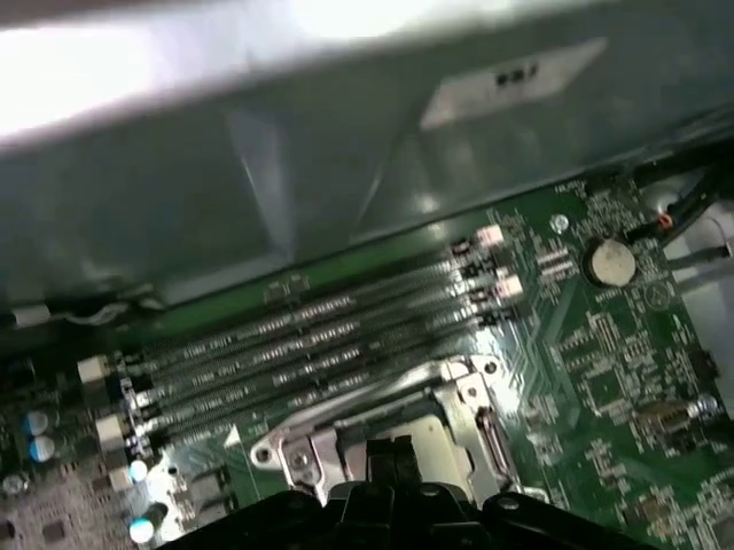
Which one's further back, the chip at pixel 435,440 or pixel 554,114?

The chip at pixel 435,440.

